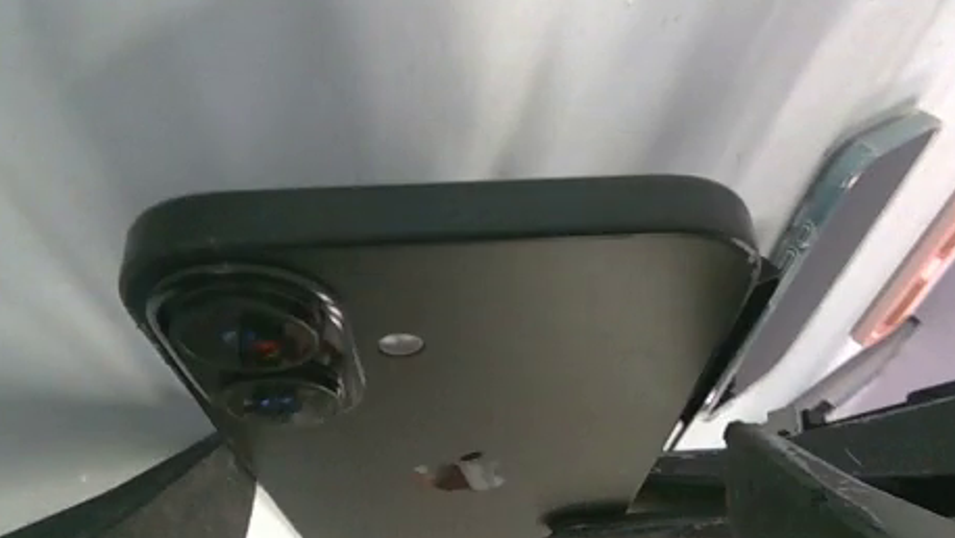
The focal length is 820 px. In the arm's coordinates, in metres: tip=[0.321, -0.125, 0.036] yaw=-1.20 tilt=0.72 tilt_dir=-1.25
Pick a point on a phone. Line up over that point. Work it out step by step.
Phone: at (441, 365)
Going straight down, the gripper lands at: (483, 442)
Offset right in the image: about -0.013 m
Offset up in the image: about 0.044 m
Image right, in the arm's axes = (cos(yaw), sin(yaw)) = (cos(-1.20), sin(-1.20)) = (0.362, -0.932)
Image up, in the arm's axes = (-sin(yaw), cos(yaw)) = (0.932, 0.362)
Move = offset right * image right + offset up * image up = -0.013 * (0.362, -0.932) + 0.044 * (0.932, 0.362) = (0.036, 0.028) m
New position = tip + move = (0.321, -0.125) + (0.036, 0.028) = (0.357, -0.097) m
Length of the move = sqrt(0.036^2 + 0.028^2) = 0.046 m
Lined up already (within 0.02 m)? 0.046 >= 0.02, so no
